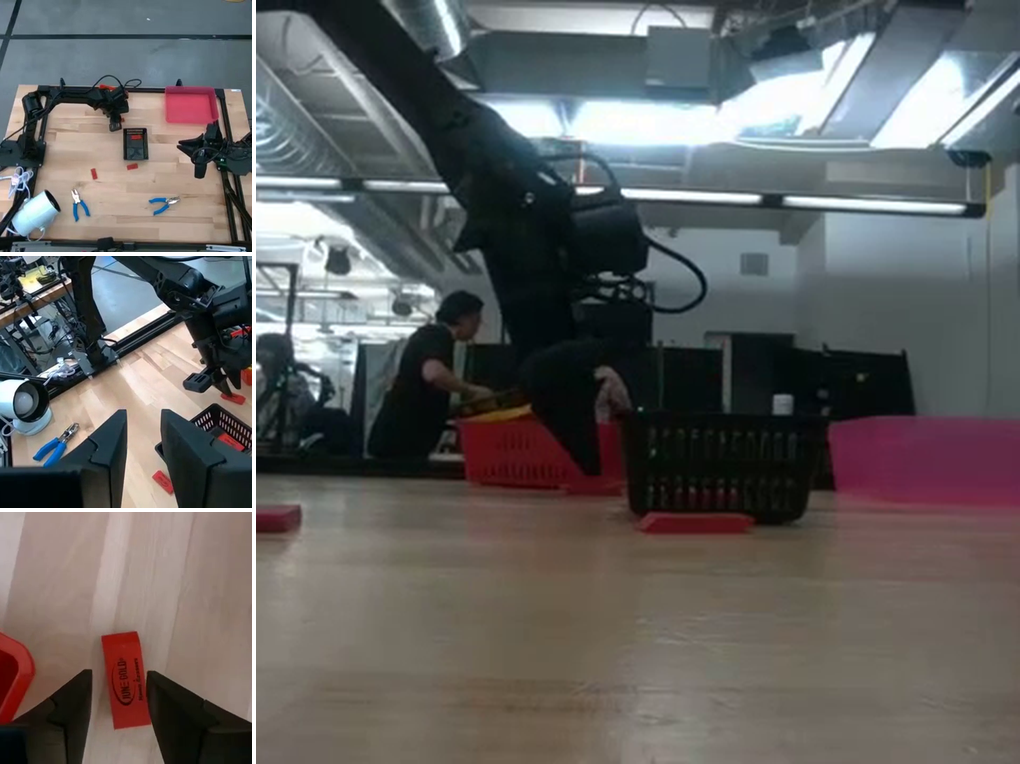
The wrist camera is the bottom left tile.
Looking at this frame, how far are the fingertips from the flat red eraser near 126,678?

About 1.2 centimeters.

